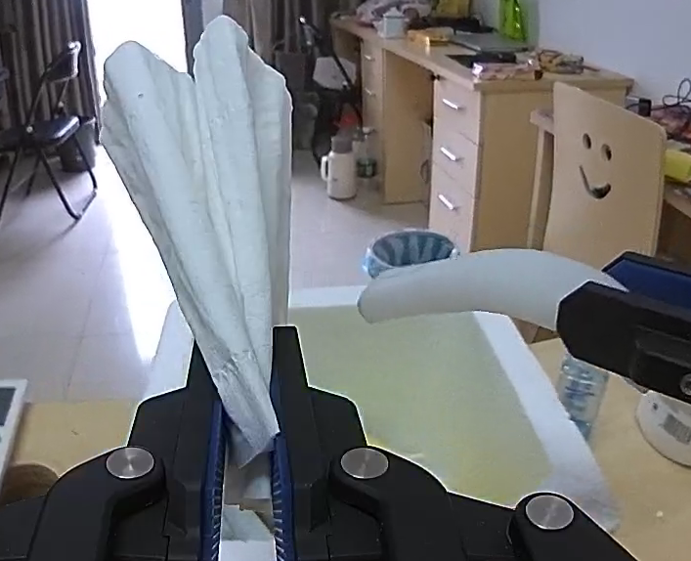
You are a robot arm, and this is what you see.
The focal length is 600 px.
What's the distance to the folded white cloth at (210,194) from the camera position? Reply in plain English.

From the lens, the folded white cloth at (210,194) is about 0.12 meters away.

